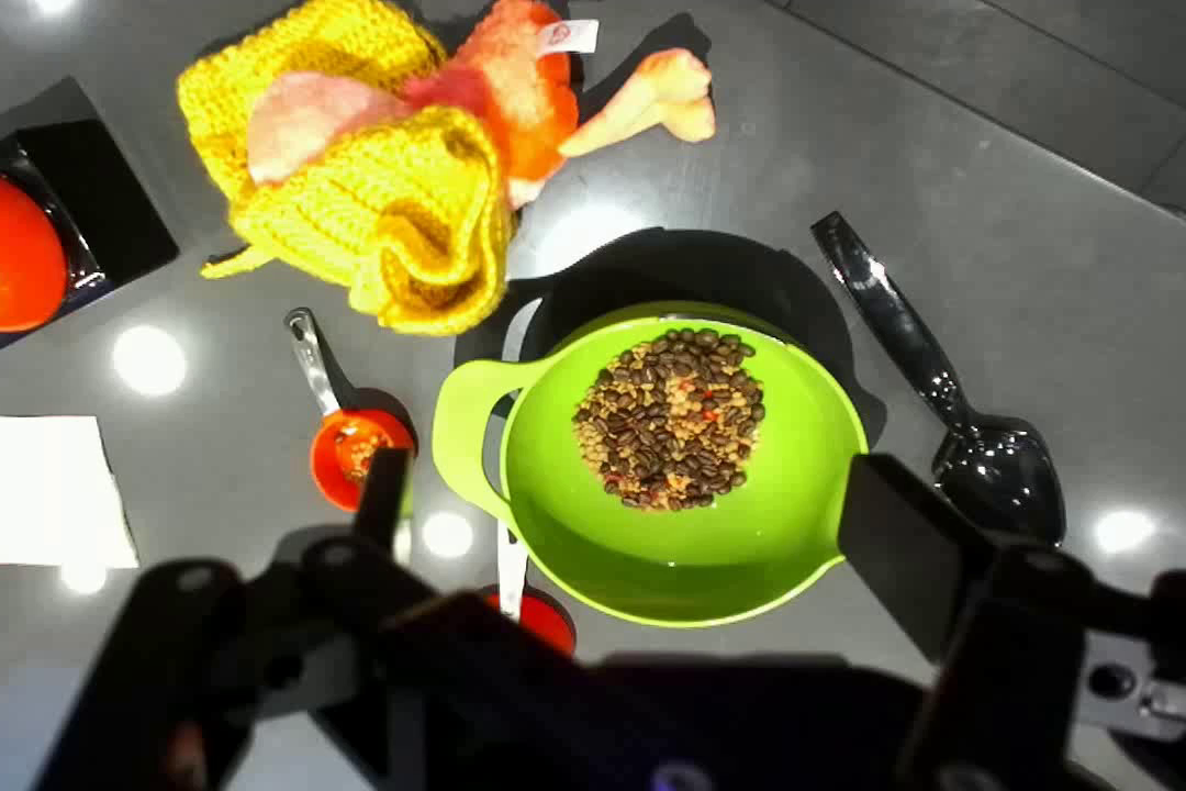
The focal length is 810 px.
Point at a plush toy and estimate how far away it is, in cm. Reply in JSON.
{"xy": [378, 146], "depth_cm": 36.5}
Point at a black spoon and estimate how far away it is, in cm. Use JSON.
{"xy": [993, 468], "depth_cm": 45.6}
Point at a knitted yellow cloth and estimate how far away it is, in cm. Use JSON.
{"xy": [388, 218], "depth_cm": 38.8}
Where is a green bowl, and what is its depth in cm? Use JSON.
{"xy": [695, 567], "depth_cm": 49.8}
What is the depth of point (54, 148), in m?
0.438
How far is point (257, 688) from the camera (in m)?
0.111
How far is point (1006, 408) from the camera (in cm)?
46.4
